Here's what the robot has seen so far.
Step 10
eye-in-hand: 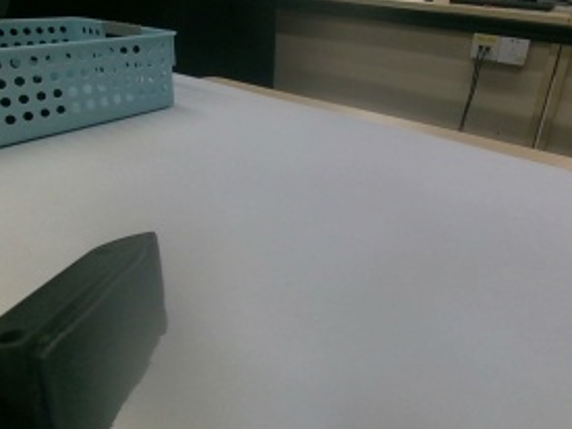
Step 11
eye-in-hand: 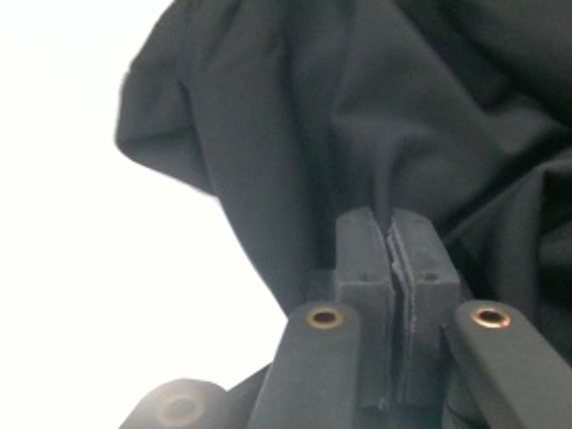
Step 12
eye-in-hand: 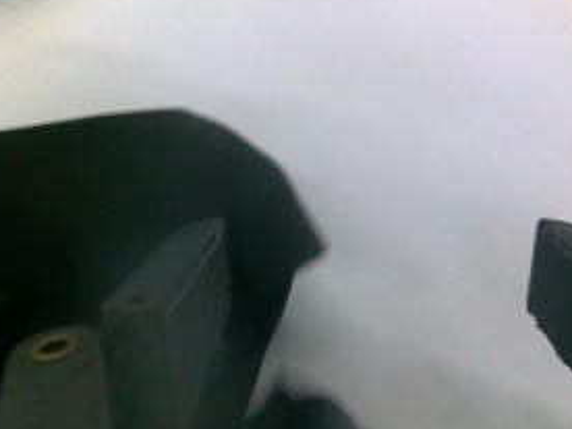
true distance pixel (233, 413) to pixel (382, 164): 11 centimeters
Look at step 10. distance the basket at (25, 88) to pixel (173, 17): 79 centimeters
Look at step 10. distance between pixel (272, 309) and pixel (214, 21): 115 centimeters
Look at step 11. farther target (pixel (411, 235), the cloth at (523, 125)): The cloth at (523, 125)
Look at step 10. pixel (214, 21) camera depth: 122 centimeters
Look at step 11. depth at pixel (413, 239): 9 centimeters
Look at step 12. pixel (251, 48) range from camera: 25 centimeters
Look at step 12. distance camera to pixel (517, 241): 15 centimeters
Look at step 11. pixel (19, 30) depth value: 30 centimeters
